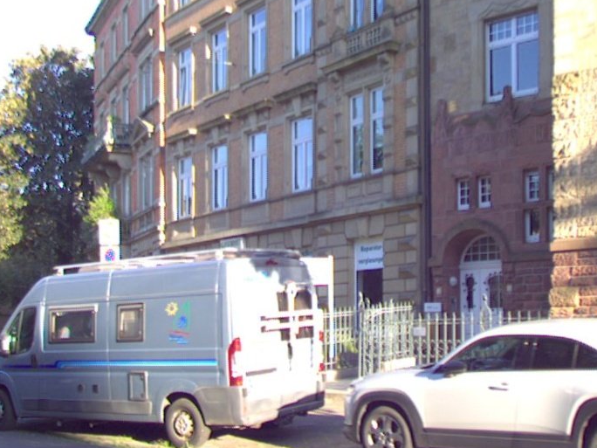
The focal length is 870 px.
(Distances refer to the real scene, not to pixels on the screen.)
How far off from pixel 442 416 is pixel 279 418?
9.65 feet

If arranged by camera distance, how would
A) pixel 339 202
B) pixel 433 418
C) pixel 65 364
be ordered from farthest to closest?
1. pixel 339 202
2. pixel 65 364
3. pixel 433 418

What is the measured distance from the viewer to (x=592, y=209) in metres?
17.1

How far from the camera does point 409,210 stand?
72.3 feet

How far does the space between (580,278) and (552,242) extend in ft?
2.96

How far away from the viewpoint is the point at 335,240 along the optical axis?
79.6 feet

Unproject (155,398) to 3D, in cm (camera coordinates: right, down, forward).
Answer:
(-192, 229, 1154)

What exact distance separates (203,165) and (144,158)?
5300 mm

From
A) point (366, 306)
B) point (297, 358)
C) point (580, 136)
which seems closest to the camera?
point (297, 358)

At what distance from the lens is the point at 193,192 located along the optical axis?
31.1 m

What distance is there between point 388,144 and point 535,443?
14896 millimetres

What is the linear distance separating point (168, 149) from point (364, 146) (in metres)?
11.2

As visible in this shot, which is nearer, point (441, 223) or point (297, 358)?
point (297, 358)

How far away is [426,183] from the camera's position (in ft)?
71.8

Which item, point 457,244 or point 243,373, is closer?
point 243,373

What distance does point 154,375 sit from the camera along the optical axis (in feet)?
37.9

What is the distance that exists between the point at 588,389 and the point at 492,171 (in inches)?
505

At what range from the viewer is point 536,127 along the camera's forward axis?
19965mm

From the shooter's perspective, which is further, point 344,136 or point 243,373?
point 344,136

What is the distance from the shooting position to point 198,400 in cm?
1128

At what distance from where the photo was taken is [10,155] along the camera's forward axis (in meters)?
48.9

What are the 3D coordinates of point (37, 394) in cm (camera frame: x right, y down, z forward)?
(-396, 251, 1298)

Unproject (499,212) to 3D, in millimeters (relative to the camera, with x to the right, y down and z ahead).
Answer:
(4644, -237, 20308)
